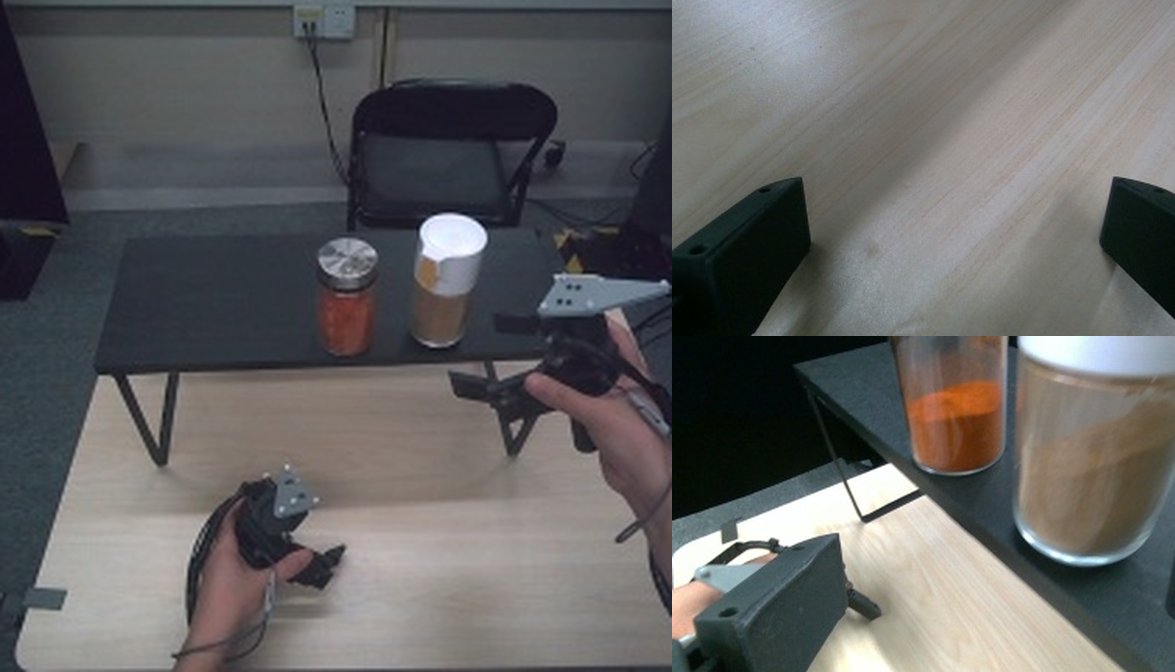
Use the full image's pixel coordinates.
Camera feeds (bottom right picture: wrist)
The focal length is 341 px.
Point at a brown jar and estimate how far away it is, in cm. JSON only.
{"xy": [1105, 453], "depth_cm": 10.8}
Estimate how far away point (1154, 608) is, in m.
0.127
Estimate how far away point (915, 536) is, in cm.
44.3
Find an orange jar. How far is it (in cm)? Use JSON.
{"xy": [956, 407], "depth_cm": 17.0}
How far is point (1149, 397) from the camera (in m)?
0.096
